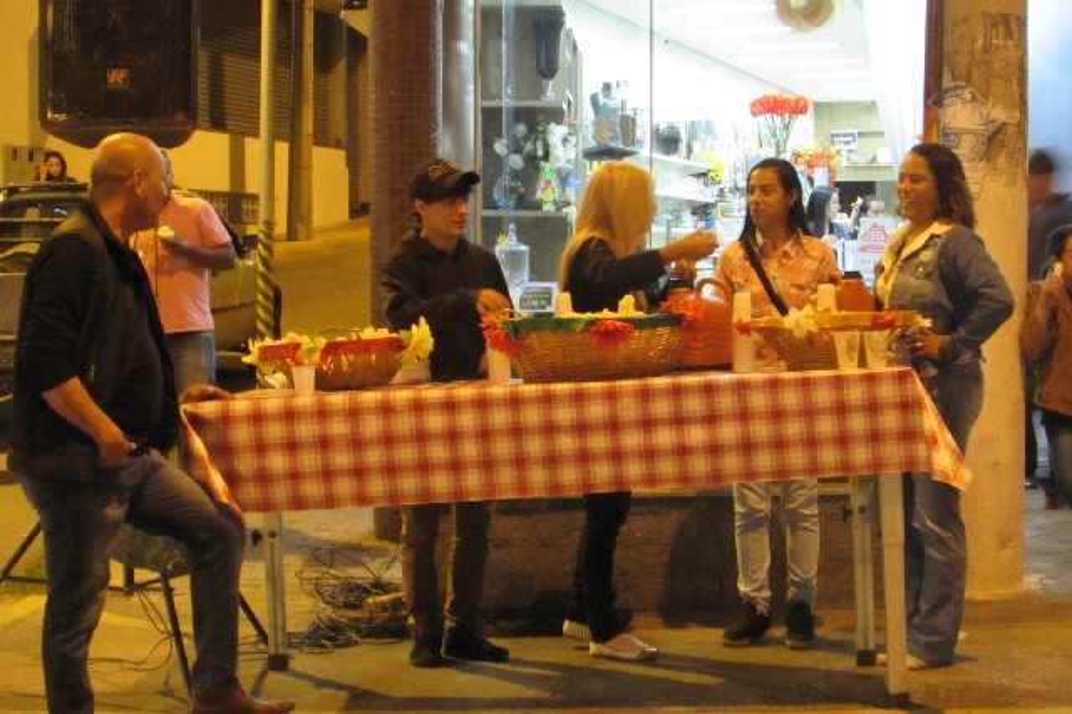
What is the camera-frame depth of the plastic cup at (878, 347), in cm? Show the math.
Opposite edges: (876, 330), (876, 369)
True span across the line of sight: about 11.9 cm
Span in pixels = 369 - 330 = 39 px
Focal length: about 1550 px
Distance from the camera = focal length * true span / span in pixels = 1550 * 11.9 / 39 = 472.9 cm
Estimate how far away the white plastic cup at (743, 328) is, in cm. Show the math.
Opposite edges: (744, 292), (744, 373)
True span across the line of sight: about 25.9 cm
Span in pixels = 373 - 292 = 81 px
Distance from the camera = focal length * true span / span in pixels = 1550 * 25.9 / 81 = 495.6 cm
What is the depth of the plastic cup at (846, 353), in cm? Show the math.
Opposite edges: (846, 330), (846, 371)
True span across the line of sight: about 12.3 cm
Span in pixels = 371 - 330 = 41 px
Distance from the camera = focal length * true span / span in pixels = 1550 * 12.3 / 41 = 465.0 cm
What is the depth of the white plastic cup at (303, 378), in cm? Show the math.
Opposite edges: (303, 364), (303, 396)
True span across the line of sight: about 9.8 cm
Span in pixels = 396 - 364 = 32 px
Distance from the camera = focal length * true span / span in pixels = 1550 * 9.8 / 32 = 474.7 cm
